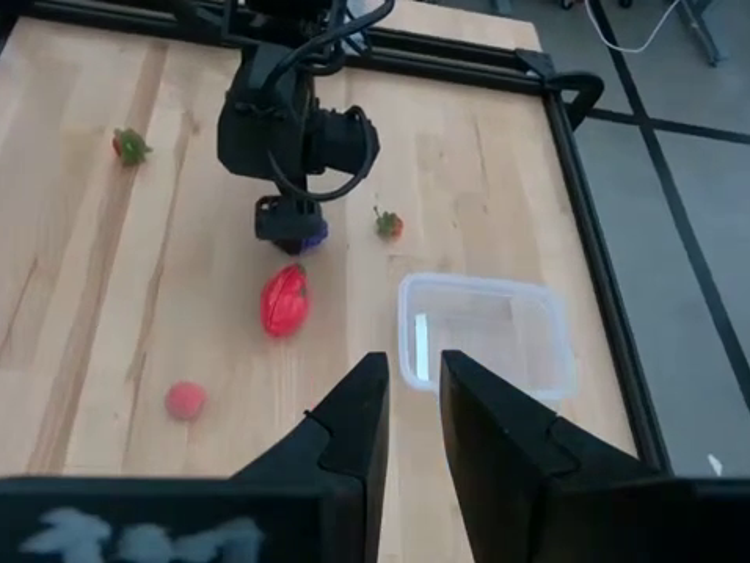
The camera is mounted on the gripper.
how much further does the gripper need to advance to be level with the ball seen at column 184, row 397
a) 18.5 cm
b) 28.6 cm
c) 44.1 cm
b
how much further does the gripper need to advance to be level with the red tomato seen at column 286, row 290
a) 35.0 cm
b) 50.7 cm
a
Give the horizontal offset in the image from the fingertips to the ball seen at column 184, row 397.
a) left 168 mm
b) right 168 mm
a
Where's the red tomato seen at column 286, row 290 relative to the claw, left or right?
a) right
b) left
b
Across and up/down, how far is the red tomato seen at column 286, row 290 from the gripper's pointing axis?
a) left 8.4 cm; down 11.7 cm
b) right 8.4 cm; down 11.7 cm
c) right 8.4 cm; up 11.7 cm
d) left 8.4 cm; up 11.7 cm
a
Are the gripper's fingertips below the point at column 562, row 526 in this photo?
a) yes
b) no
b
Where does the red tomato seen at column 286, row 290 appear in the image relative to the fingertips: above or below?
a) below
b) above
b
